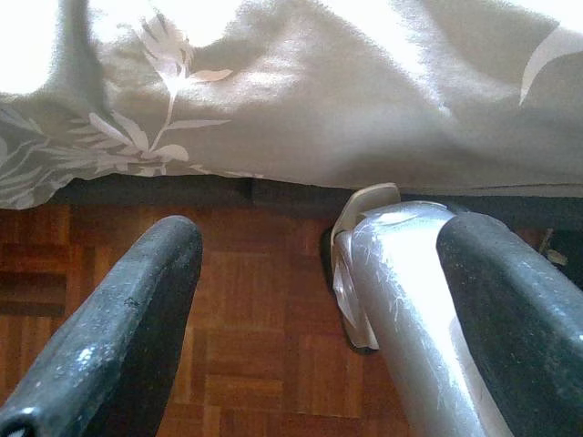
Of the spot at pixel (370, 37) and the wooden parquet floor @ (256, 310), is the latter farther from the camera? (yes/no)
Yes.
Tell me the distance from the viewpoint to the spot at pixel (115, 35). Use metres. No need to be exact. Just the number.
0.19
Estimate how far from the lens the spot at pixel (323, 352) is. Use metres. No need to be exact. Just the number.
0.65
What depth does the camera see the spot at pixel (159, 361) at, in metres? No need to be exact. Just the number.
0.07
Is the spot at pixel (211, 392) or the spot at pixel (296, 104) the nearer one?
spot at pixel (296, 104)
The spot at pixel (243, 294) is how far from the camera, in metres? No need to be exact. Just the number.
0.66
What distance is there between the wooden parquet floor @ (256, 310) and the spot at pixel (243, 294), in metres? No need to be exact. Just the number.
0.04
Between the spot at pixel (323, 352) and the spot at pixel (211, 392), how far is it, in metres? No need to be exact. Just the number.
0.21
